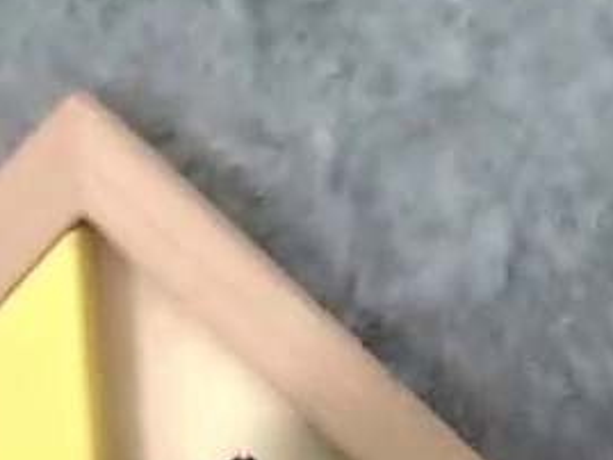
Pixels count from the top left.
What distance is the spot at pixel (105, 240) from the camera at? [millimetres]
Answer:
The camera is 127 millimetres from the spot at pixel (105, 240).
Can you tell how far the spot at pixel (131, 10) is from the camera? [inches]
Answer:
Estimated at 5 inches.
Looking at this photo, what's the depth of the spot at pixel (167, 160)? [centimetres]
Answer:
I'd estimate 13 centimetres.
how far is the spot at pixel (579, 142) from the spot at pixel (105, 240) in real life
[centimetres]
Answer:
Roughly 6 centimetres.
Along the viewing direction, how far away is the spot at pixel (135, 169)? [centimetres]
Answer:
The spot at pixel (135, 169) sits about 12 centimetres away.
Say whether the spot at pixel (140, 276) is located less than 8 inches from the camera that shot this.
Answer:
yes
